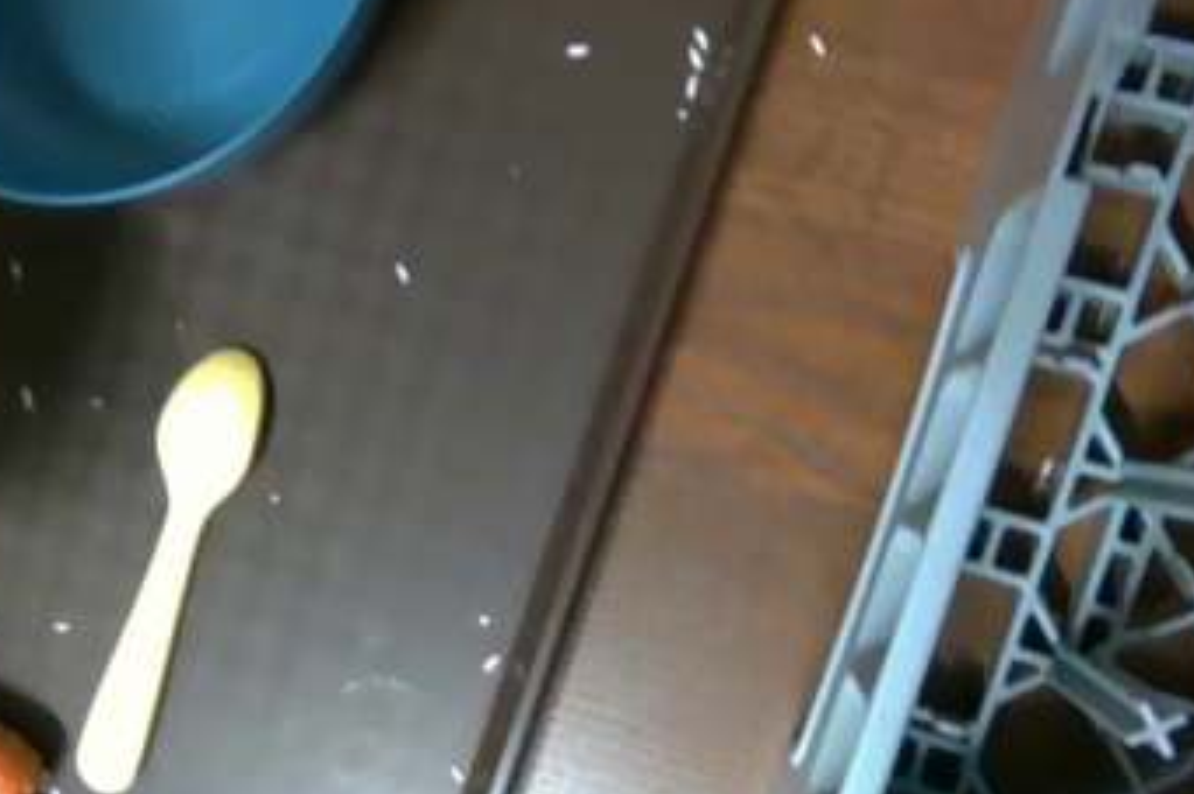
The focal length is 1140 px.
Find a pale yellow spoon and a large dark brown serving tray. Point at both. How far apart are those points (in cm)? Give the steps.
Pale yellow spoon: at (218, 403), depth ≈ 37.4 cm
Large dark brown serving tray: at (435, 257), depth ≈ 36.1 cm
Offset in the image plane ≈ 8.6 cm
Depth offset = 37.4 - 36.1 = 1.3 cm
Straight-line distance = √(offset in the image plane² + depth offset²) = √(8.6² + 1.3²) = 8.7 cm
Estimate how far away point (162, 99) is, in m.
0.37
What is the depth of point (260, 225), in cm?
37.2
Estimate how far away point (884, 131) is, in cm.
33.3
